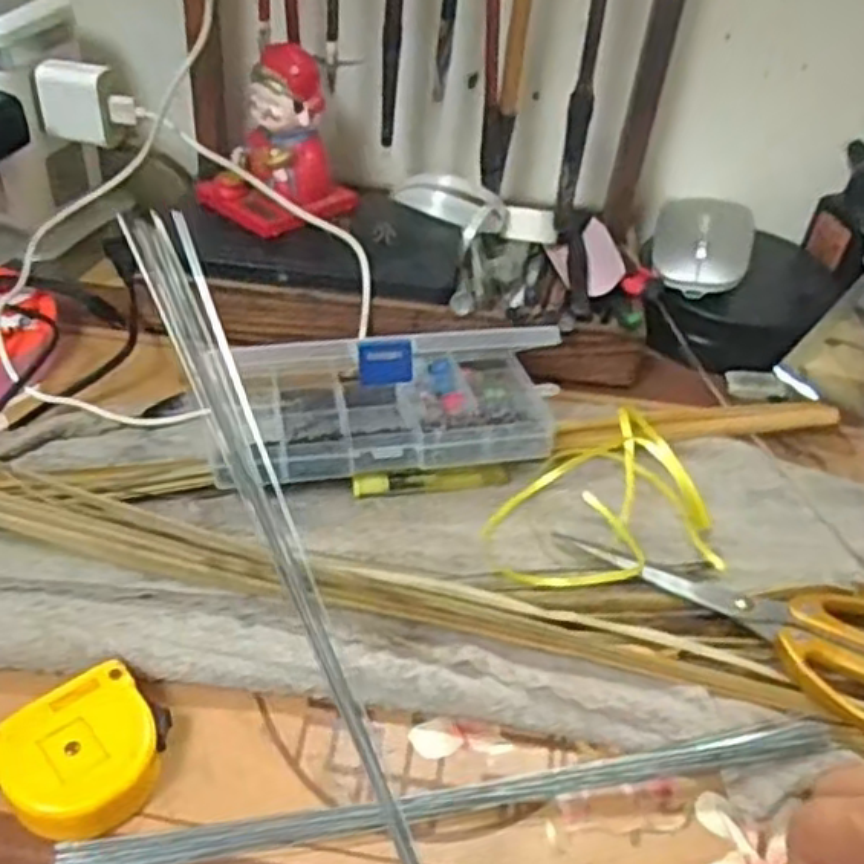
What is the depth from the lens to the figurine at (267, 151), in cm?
54.3
